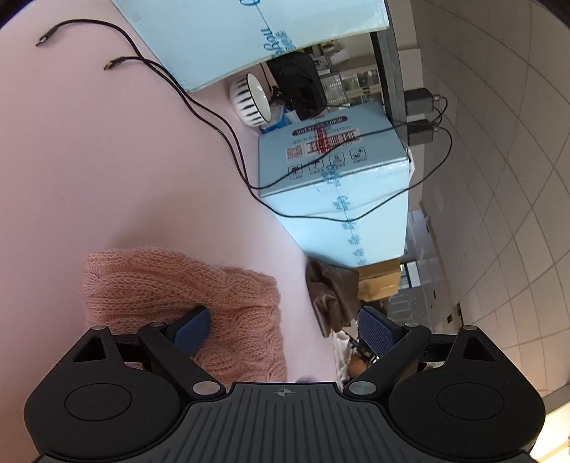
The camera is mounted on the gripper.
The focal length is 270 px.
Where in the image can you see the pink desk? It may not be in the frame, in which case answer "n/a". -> (x=106, y=160)
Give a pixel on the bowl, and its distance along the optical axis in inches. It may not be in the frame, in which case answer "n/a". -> n/a
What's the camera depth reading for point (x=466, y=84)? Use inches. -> 85.1 inches
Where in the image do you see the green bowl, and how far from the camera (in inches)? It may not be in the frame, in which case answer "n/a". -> n/a
